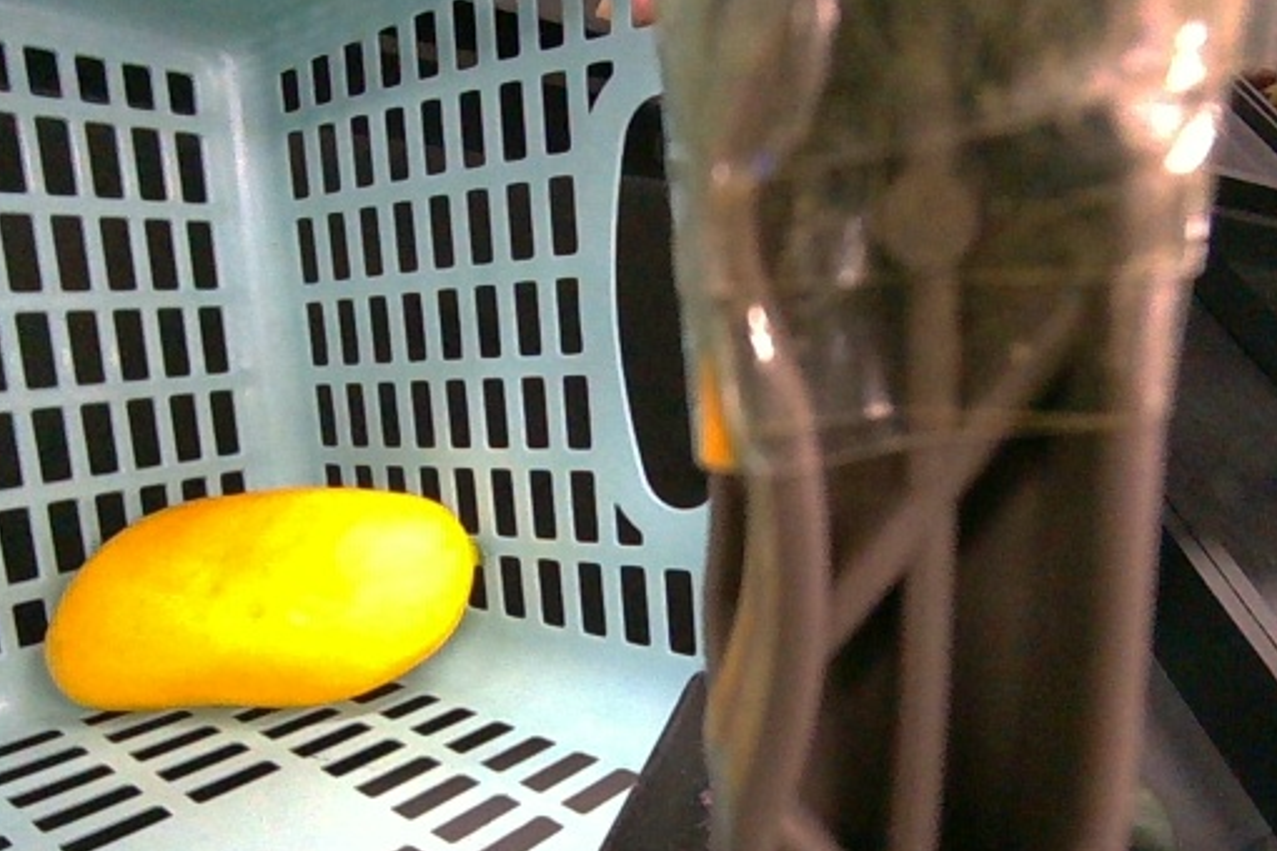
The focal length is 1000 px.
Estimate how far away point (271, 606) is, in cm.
27.4
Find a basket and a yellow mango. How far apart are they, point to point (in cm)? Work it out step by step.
Basket: at (231, 188), depth ≈ 32.3 cm
Yellow mango: at (259, 596), depth ≈ 27.5 cm
Difference across the image ≈ 13.1 cm
Depth difference = 32.3 − 27.5 = 4.8 cm
Distance = √(difference across the image² + depth difference²) = √(13.1² + 4.8²) = 14.0 cm
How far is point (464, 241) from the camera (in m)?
0.287
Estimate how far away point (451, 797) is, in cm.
25.4
